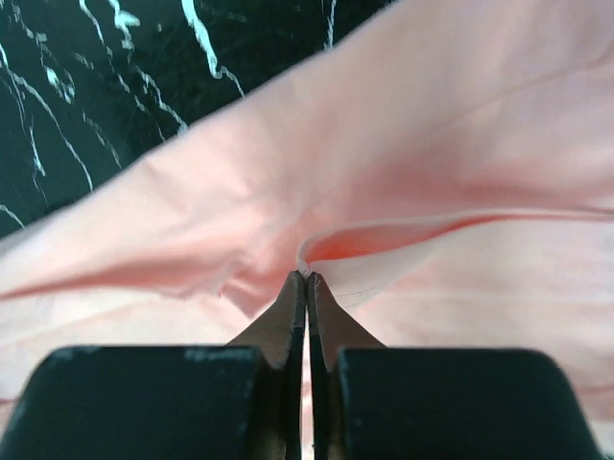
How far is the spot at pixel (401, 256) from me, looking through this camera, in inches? 8 in.
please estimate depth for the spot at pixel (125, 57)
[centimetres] 19 cm.
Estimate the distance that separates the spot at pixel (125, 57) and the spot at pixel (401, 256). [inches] 7 in.
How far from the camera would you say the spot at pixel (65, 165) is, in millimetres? 224 mm.
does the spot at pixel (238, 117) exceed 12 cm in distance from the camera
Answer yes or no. Yes.
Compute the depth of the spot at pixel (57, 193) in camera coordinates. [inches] 9 in.
